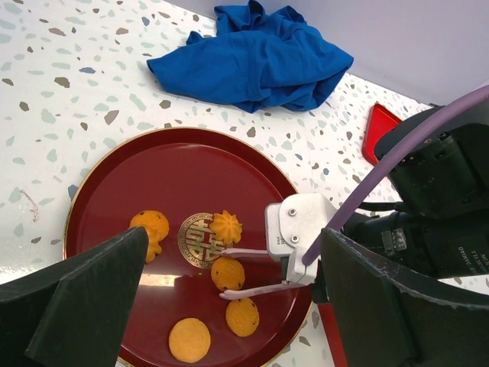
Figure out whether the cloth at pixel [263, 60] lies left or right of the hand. right
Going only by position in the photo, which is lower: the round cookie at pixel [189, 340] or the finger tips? the round cookie at pixel [189, 340]
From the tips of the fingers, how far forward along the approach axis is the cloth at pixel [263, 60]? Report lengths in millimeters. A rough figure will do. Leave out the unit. 367
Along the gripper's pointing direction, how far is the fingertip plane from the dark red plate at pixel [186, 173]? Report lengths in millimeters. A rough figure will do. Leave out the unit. 196
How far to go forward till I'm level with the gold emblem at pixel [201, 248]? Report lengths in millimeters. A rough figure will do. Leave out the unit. 103
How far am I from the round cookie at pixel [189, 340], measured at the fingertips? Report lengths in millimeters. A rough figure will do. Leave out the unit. 212
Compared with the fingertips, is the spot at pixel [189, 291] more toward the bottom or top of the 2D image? bottom
